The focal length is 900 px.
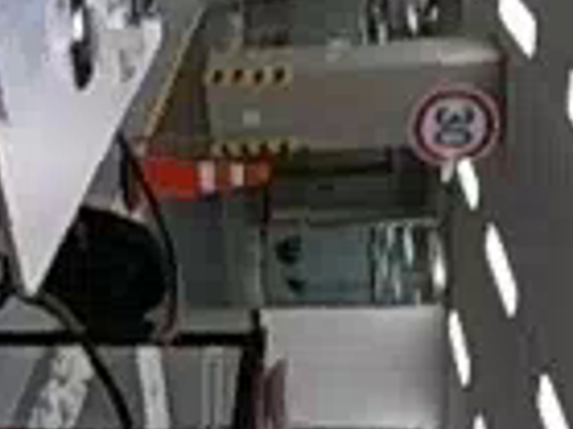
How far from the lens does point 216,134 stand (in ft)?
28.697

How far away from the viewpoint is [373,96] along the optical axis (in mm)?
8611

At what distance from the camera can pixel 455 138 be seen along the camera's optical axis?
515.6 cm

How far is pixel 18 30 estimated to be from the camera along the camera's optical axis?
1.165 m

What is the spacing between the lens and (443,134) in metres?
5.132

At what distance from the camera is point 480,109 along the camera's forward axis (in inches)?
199.38

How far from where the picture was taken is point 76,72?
4.729ft

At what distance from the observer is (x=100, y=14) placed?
1.606m

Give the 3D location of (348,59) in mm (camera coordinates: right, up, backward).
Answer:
(542, 1447, -8508)

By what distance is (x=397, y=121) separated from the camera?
8.719 metres
